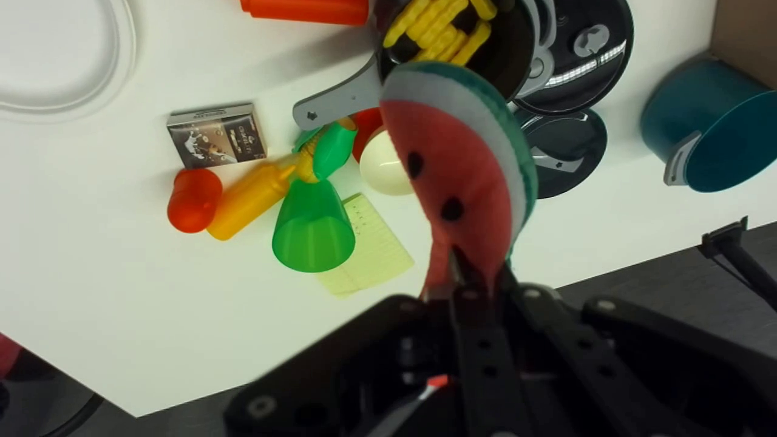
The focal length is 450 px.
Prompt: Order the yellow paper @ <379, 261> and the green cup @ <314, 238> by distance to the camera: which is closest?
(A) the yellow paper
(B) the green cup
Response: (B)

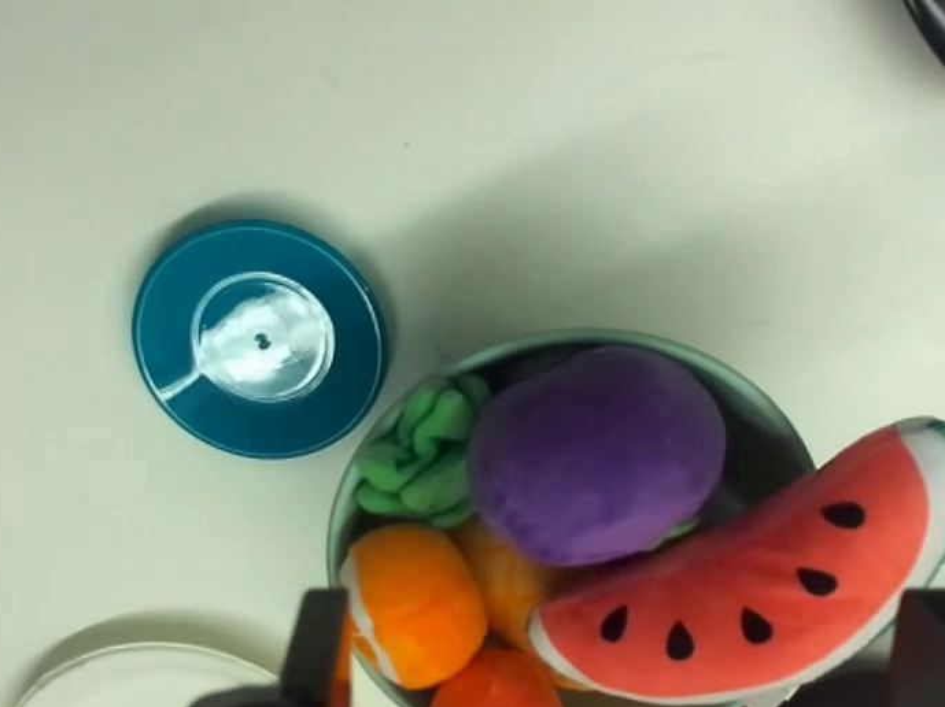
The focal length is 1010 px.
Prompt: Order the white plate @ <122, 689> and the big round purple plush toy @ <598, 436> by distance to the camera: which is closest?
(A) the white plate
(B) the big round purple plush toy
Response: (B)

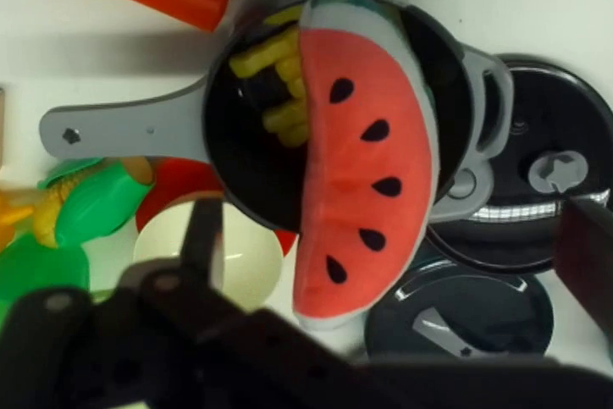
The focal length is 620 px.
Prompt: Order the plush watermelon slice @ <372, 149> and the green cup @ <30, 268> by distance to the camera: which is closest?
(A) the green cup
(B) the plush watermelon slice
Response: (B)

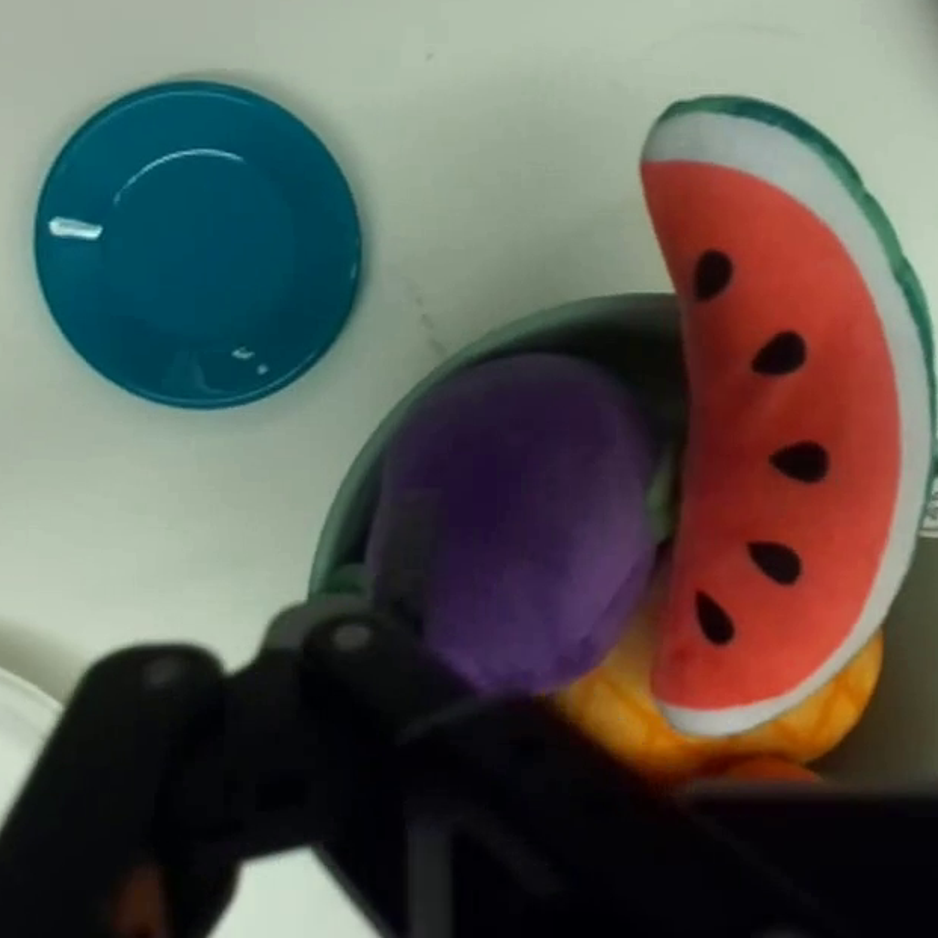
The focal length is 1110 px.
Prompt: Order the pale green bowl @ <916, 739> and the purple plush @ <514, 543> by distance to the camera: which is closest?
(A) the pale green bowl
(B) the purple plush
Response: (B)

